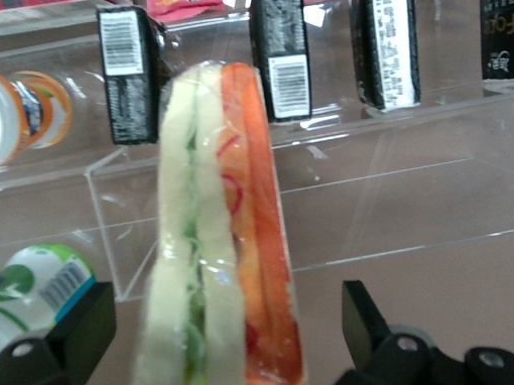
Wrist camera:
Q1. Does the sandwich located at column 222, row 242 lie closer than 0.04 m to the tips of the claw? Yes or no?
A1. yes

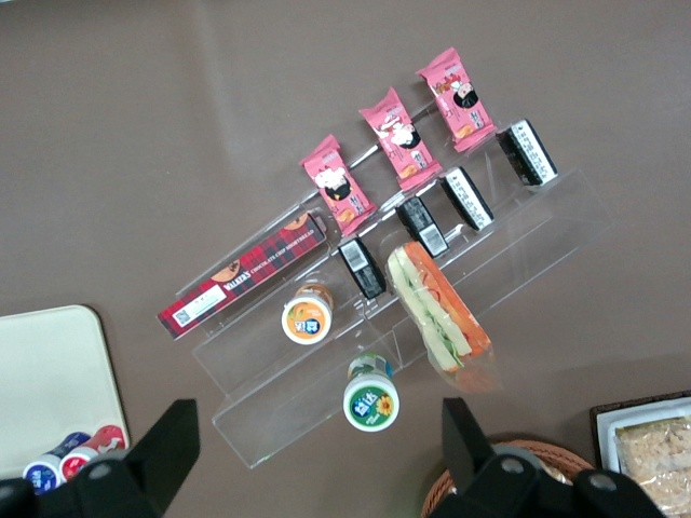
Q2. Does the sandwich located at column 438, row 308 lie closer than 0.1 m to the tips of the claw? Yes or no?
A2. no

